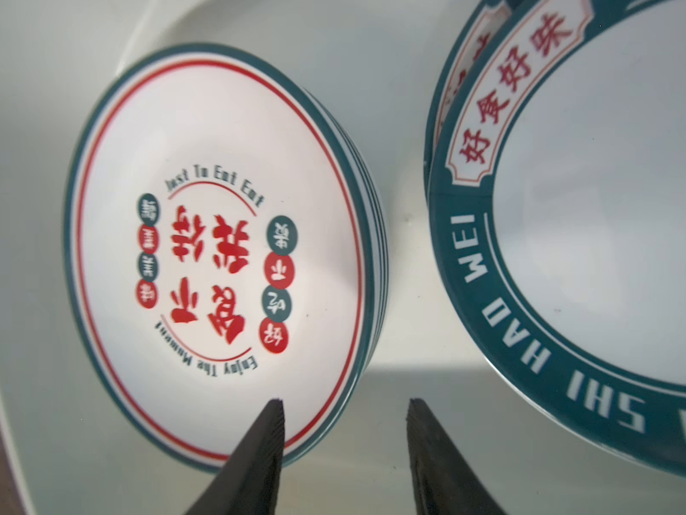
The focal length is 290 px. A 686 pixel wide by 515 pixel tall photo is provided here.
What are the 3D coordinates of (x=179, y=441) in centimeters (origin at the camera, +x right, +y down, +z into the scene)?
(-9.4, 9.8, 16.9)

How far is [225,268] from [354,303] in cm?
8.3

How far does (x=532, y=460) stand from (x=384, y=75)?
0.201 meters

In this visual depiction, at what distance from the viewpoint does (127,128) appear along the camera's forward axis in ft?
0.533

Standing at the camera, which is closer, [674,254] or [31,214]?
[674,254]

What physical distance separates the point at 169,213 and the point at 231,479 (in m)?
0.152

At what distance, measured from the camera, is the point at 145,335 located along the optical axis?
19.1cm

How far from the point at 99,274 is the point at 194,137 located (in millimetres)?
110

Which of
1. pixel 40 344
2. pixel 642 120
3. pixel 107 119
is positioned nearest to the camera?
pixel 642 120

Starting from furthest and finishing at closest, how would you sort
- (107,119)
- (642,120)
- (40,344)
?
(40,344), (107,119), (642,120)

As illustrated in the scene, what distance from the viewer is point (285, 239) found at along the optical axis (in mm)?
147

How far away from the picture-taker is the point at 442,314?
15.7 centimetres

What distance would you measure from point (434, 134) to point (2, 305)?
25.9 cm

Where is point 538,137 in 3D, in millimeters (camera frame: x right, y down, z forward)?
(84, -48, 122)

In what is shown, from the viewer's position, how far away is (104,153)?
0.169m

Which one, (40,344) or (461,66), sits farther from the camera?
(40,344)

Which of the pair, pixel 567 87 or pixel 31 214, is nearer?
pixel 567 87

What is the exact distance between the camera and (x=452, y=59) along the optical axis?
124 millimetres

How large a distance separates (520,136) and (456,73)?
0.126ft

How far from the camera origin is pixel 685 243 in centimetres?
11.1

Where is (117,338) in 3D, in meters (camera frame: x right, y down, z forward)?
(-0.145, 0.049, 0.189)

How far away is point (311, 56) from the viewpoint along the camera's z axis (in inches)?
6.44

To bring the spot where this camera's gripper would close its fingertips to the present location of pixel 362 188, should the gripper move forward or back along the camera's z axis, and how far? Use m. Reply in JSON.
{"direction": "forward", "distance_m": 0.021}

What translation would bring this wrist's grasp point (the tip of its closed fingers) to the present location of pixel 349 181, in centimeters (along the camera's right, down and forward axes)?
(0.3, -7.6, 1.8)

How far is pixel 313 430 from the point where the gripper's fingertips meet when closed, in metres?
0.052

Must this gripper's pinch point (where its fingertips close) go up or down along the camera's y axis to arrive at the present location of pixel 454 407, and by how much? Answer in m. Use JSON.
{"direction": "down", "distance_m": 0.029}

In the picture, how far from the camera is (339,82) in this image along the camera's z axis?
6.31 inches
